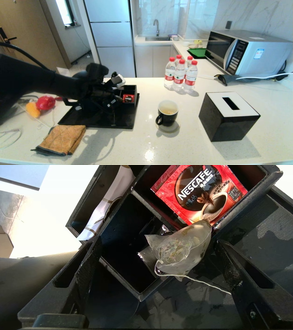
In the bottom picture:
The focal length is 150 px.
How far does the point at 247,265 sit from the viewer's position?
9.2 cm

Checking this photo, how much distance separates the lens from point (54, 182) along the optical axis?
1.065 feet

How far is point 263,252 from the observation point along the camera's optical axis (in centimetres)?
16.4

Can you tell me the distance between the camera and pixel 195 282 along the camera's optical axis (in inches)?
7.86

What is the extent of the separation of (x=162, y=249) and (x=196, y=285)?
106 mm

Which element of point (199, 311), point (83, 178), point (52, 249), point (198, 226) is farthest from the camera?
point (52, 249)

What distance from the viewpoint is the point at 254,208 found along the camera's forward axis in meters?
0.164

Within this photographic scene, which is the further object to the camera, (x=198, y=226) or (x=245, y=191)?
(x=245, y=191)

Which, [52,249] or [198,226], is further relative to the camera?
[52,249]

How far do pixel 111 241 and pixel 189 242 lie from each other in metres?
0.104

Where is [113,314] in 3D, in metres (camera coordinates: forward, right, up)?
(0.186, -0.041, -0.082)

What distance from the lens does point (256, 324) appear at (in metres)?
0.073

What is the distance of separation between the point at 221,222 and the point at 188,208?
0.045 metres

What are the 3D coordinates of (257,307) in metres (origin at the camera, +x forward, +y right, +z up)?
(0.072, 0.053, -0.029)

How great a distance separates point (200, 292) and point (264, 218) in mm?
111

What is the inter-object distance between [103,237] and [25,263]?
0.077m

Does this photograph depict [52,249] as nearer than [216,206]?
No

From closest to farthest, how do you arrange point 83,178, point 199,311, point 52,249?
1. point 199,311
2. point 83,178
3. point 52,249

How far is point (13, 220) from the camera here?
73.73 inches

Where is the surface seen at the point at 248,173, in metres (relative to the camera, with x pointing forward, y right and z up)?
(0.134, 0.089, 0.065)

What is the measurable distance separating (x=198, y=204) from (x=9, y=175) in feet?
5.061

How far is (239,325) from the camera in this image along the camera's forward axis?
0.590 feet

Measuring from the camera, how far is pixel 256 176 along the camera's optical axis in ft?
0.418
